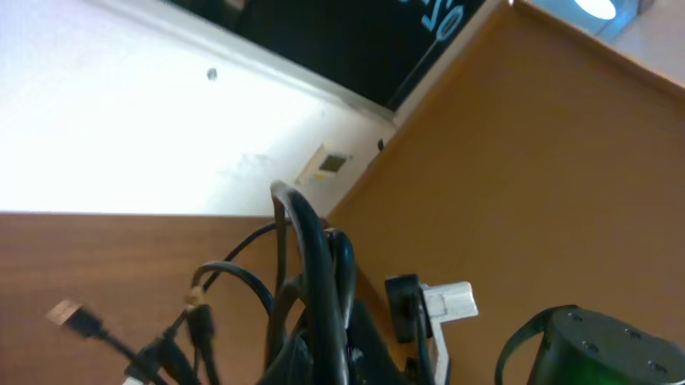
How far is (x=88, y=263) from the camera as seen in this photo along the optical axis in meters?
0.56

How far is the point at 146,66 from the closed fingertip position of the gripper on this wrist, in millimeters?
540

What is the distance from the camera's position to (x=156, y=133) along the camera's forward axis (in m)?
0.58

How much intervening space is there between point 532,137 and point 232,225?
73.1 centimetres

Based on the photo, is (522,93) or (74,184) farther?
(522,93)

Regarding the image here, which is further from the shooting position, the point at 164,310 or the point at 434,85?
the point at 434,85

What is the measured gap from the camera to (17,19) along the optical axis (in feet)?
1.28

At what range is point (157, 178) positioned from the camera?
651 millimetres

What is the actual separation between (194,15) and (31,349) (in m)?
0.51

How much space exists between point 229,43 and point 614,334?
0.61 metres

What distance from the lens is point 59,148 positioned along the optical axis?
51.2 cm

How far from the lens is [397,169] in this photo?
99.9 centimetres

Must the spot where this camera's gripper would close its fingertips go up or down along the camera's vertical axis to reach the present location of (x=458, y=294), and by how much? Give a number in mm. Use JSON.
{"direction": "down", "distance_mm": 28}

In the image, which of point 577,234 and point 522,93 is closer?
point 577,234

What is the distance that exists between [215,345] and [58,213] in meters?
0.35

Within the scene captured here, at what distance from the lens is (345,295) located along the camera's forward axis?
0.08 meters

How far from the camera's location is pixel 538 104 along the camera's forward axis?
0.79 m

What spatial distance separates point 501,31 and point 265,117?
617mm

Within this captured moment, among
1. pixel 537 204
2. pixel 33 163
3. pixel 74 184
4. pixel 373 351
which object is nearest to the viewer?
pixel 373 351

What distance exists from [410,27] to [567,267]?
639mm

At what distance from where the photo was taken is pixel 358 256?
1.06 metres

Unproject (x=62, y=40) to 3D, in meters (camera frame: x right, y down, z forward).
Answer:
(-0.346, -0.189, 0.424)

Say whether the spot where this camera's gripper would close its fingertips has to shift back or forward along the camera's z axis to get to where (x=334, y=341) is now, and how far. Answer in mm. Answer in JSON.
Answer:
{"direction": "back", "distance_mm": 27}

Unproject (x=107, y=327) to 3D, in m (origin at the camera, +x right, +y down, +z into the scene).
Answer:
(-0.345, 0.197, 0.503)

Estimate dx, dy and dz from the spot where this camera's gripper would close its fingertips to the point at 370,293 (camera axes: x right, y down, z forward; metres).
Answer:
(0.079, 0.250, 0.888)

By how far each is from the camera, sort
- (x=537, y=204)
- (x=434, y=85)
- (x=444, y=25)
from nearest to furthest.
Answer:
(x=537, y=204) → (x=444, y=25) → (x=434, y=85)

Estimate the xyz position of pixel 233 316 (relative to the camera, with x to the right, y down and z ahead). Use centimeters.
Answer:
(-20.5, 23.1, 65.0)
